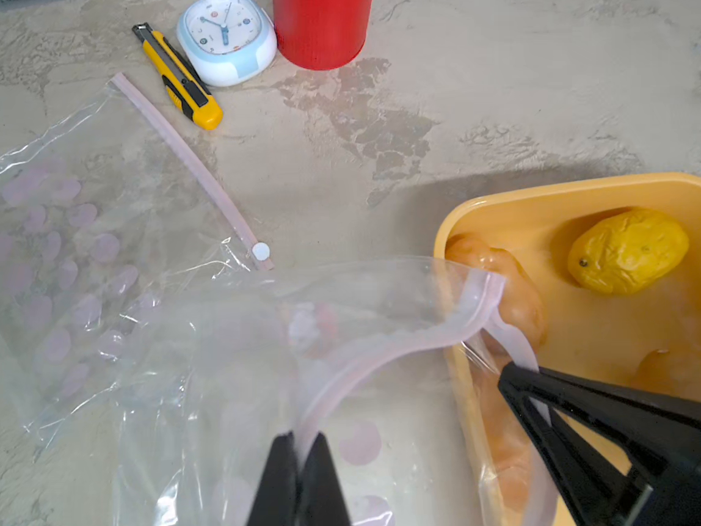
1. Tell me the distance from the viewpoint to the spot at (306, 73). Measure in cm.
43.6 centimetres.
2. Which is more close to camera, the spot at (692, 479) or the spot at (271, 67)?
The spot at (692, 479).
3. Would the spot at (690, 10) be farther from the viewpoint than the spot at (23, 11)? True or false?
True.
